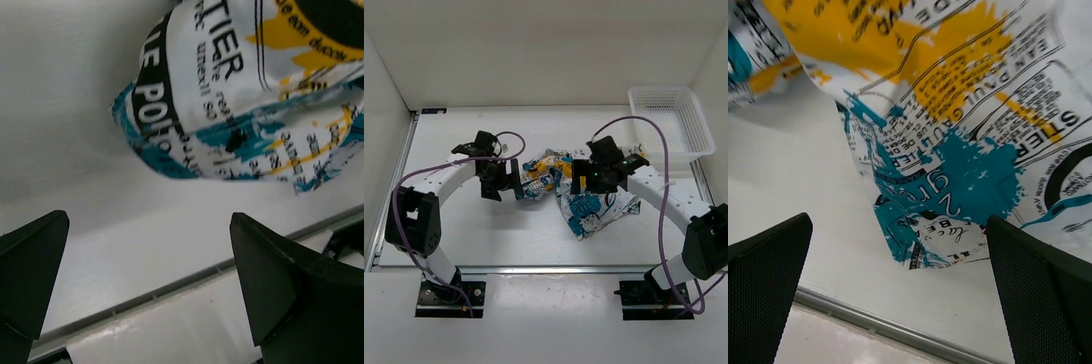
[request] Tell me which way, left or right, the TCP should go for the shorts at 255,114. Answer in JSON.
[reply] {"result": "right"}
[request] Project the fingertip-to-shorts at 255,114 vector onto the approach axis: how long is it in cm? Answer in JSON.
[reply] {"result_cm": 2.3}
